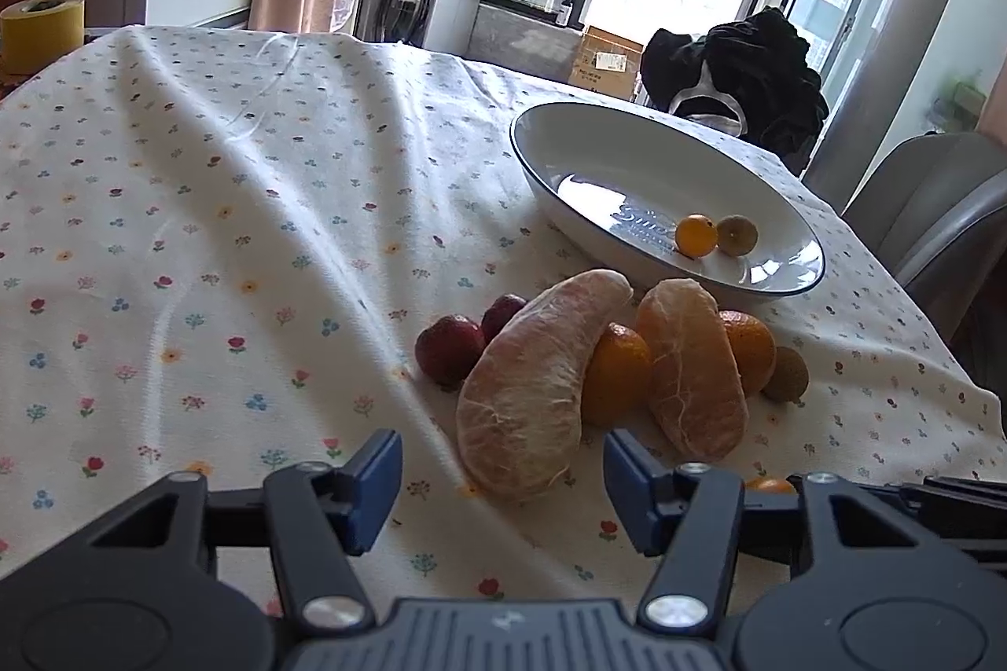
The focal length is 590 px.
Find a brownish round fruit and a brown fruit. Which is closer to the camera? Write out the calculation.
Brownish round fruit: at (789, 379), depth ≈ 25.4 cm
Brown fruit: at (449, 347), depth ≈ 20.4 cm
Compare the depths: 20.4 < 25.4
Closer to the camera: brown fruit
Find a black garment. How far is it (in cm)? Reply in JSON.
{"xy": [755, 56], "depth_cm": 112.2}
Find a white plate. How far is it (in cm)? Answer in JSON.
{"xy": [615, 177], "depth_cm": 38.2}
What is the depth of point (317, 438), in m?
0.181
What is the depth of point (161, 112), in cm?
29.6
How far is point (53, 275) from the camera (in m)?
0.189
